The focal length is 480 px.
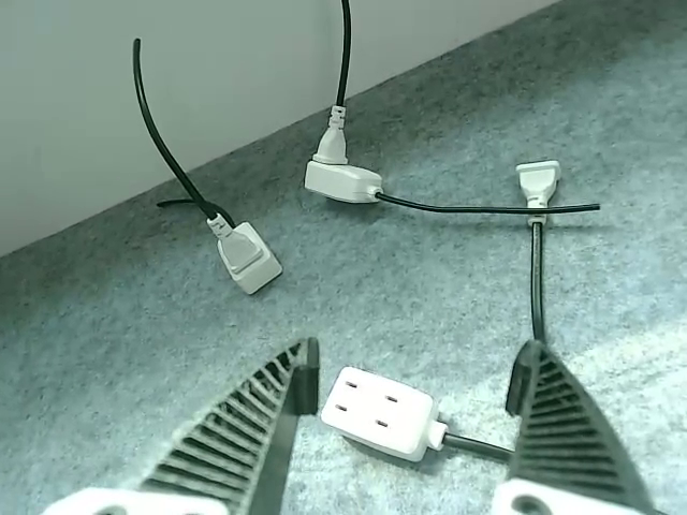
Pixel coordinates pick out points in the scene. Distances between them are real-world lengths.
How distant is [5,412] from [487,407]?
0.346 meters

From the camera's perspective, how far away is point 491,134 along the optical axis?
32.3 cm

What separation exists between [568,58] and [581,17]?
0.047m

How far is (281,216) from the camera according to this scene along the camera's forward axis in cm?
36.0

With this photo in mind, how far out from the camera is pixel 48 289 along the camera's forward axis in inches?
16.82

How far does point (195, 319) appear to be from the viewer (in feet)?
1.087

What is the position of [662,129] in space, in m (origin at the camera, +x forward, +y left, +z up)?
(0.271, -0.172, 0.072)

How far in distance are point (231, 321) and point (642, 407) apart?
0.232 meters

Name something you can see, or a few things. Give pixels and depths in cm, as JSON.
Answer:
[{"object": "white outlet socket", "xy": [379, 413], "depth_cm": 21.6}, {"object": "loose plug", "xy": [539, 177], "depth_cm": 27.1}]

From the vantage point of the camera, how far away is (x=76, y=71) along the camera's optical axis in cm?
37.2

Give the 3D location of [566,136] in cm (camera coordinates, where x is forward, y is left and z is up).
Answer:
(29.6, -12.8, 7.4)

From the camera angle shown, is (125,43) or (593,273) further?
(125,43)

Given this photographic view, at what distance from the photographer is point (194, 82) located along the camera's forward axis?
1.282ft

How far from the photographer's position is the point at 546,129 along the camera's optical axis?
0.306 metres

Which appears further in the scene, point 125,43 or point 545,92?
point 125,43

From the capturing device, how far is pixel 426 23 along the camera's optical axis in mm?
379

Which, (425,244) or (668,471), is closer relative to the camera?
(668,471)

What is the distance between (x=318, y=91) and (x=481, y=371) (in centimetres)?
28.2
